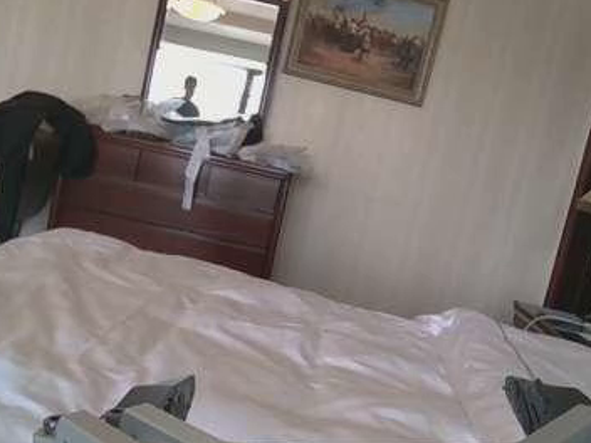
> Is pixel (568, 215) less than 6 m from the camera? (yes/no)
yes
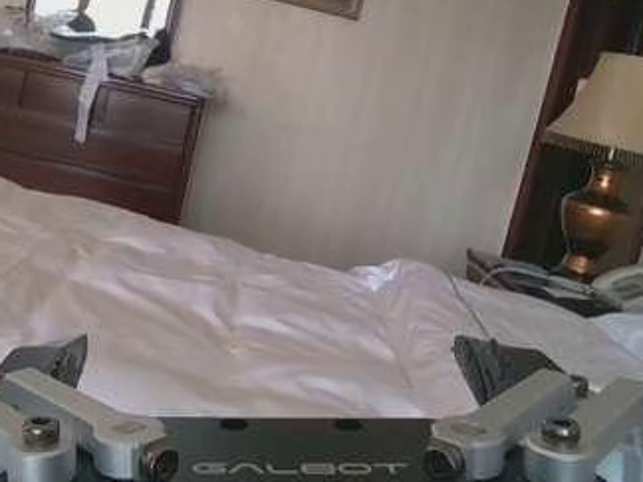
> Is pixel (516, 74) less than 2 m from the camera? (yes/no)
no
